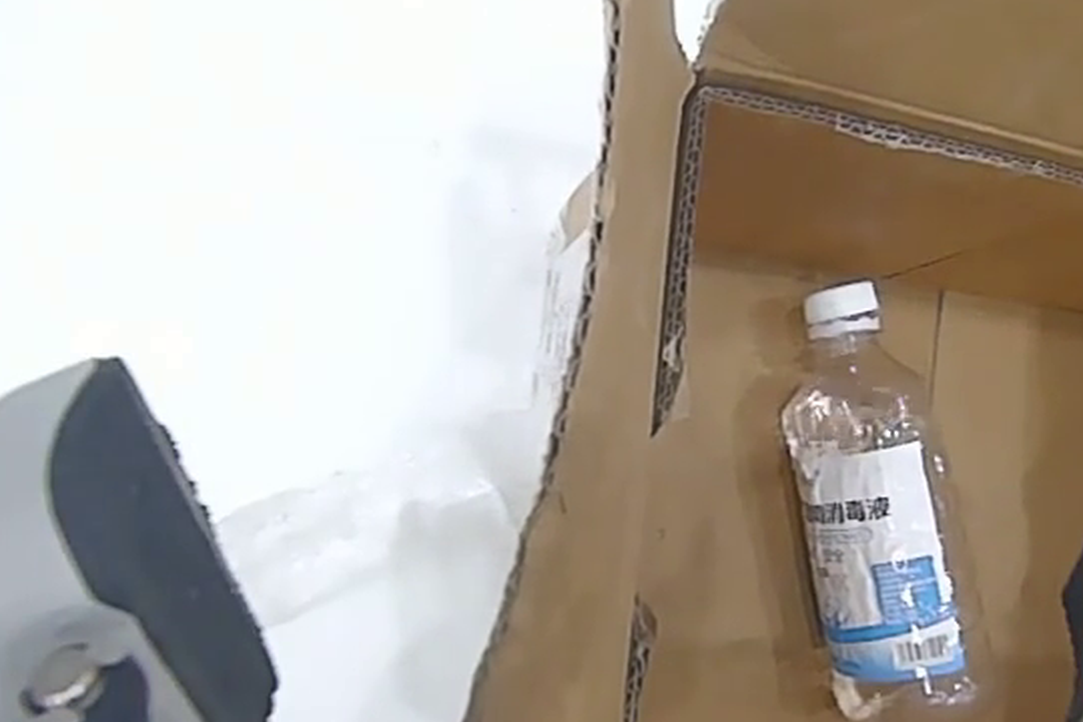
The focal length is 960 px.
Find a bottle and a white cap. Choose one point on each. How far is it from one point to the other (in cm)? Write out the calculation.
Bottle: pixel (871, 476), depth ~ 38.0 cm
White cap: pixel (845, 307), depth ~ 40.6 cm
Gap across the image ~ 6.9 cm
Depth gap = 40.6 - 38.0 = 2.6 cm
Total distance = sqrt(gap across the image**2 + depth gap**2) = sqrt(6.9**2 + 2.6**2) = 7.4 cm
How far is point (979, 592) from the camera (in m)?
0.453
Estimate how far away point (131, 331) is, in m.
0.350
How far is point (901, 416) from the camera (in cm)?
39.9
